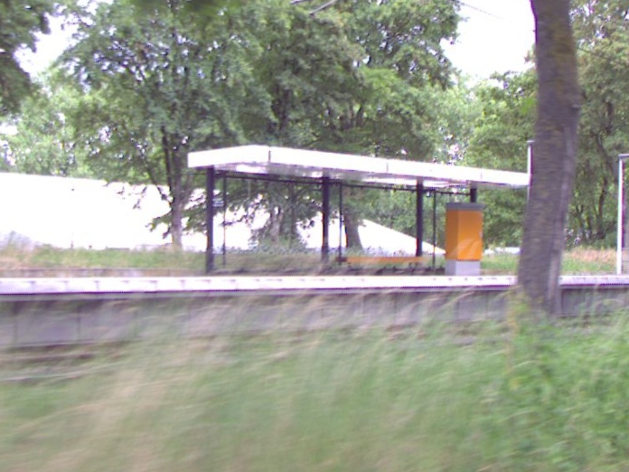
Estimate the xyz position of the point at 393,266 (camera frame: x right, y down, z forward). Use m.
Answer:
(2.09, 0.80, 24.39)

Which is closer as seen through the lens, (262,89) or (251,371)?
(251,371)

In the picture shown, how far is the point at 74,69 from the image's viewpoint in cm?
2057

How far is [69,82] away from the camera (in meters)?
20.5

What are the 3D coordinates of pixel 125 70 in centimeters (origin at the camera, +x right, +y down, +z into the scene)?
(-511, -427, 2388)

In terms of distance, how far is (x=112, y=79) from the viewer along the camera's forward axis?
21.0 m

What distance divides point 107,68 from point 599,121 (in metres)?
20.9

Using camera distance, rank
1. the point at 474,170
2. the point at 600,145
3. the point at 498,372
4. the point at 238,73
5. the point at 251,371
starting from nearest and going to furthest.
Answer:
the point at 251,371, the point at 498,372, the point at 238,73, the point at 474,170, the point at 600,145

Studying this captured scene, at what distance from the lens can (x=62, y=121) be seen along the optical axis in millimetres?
23816

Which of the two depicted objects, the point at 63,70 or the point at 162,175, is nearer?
the point at 63,70

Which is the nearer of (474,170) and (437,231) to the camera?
(474,170)

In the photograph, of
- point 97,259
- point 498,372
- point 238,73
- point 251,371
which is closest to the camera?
point 251,371

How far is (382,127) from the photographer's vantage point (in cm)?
3213

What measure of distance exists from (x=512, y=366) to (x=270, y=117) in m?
20.2

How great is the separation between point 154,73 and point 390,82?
33.1 ft

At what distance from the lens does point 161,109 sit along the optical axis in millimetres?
21705

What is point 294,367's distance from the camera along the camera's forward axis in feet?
15.9

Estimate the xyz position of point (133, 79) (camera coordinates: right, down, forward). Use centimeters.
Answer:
(-458, -380, 2241)

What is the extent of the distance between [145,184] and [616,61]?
19.7 m

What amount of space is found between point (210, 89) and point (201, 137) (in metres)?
2.05

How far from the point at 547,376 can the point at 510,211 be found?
2983cm

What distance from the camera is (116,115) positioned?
25.2m

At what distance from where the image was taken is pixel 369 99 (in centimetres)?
2858
